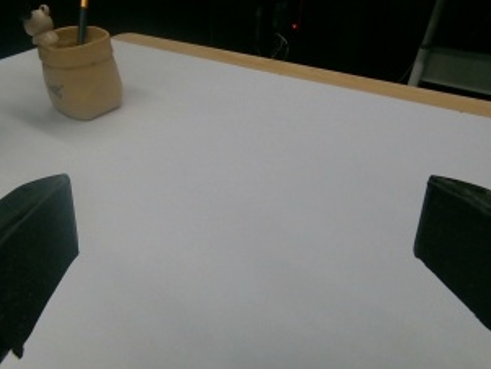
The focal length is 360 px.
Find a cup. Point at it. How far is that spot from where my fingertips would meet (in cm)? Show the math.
Where the fingertips would meet: at (240, 200), depth ≈ 11.2 cm
Cup: at (80, 67), depth ≈ 33.6 cm
Forward = object depth - fingertip depth = 33.6 - 11.2 = 22.4 cm
Right of the fingertips ≈ -13.4 cm
Down from the fingertips ≈ -10.9 cm
Distance = sqrt(forward^2 + right^2 + down^2) = sqrt(22.4^2 + (-13.4)^2 + (-10.9)^2) = 28.3 cm
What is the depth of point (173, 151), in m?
0.314
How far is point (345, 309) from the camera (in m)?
0.184
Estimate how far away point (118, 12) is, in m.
1.271
